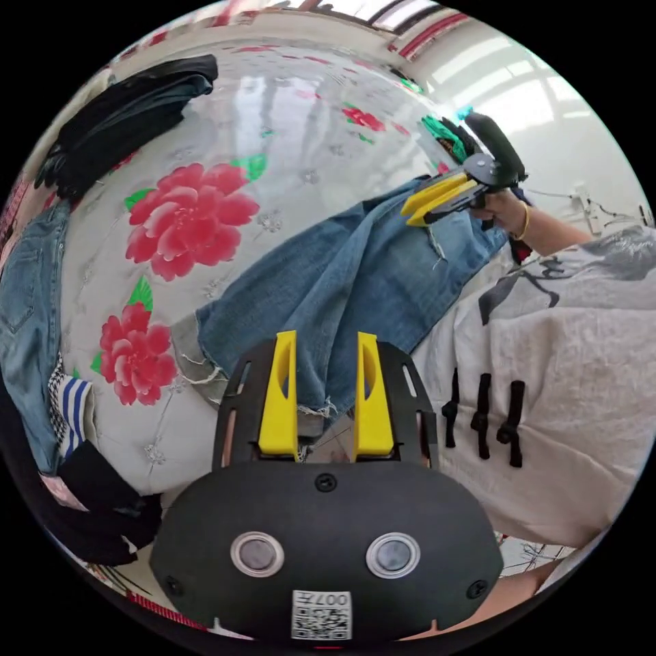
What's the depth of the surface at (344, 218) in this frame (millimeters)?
248
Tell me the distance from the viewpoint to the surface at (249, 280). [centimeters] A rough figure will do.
20
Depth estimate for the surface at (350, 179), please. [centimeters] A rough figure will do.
27
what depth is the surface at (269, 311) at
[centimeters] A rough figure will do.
21
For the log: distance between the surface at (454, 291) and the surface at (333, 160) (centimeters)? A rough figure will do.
33
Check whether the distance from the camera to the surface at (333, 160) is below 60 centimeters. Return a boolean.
True
